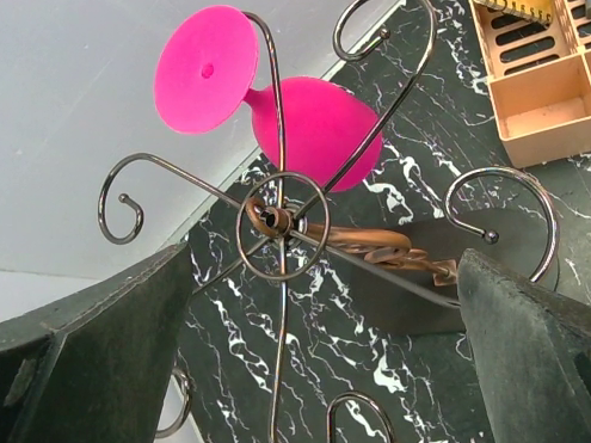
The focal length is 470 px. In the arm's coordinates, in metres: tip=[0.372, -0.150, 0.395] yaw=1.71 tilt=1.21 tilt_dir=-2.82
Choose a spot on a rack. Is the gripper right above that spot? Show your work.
Rack: at (558, 77)
Going straight down, the gripper lands at: (493, 314)
Error right in the image: about 0.089 m
Error up in the image: about 0.216 m
Image right, in the arm's axes = (cos(yaw), sin(yaw)) = (cos(1.71), sin(1.71)) = (-0.139, 0.990)
Image up, in the arm's axes = (-sin(yaw), cos(yaw)) = (-0.990, -0.139)
Move = error right * image right + error up * image up = 0.089 * (-0.139, 0.990) + 0.216 * (-0.990, -0.139) = (-0.226, 0.058) m
New position = tip + move = (0.372, -0.150) + (-0.226, 0.058) = (0.146, -0.092) m
Distance to move = sqrt((-0.226)^2 + 0.058^2) = 0.233 m
Lined up (within 0.02 m)? 0.233 >= 0.02, so no
